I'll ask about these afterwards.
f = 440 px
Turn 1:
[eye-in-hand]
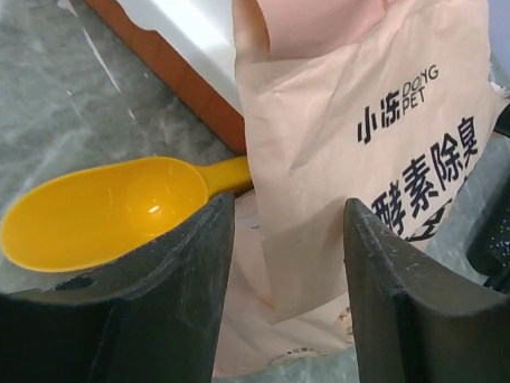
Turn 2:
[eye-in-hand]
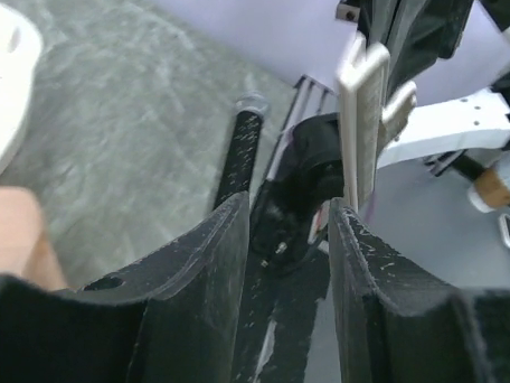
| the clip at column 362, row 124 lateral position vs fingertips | Right by 2.5 centimeters. |
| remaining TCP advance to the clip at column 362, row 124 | 2.0 centimeters. |
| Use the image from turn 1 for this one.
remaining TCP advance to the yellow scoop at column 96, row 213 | 5.9 centimeters. |
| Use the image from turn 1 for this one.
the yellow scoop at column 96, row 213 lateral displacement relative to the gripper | Left by 12.3 centimeters. |
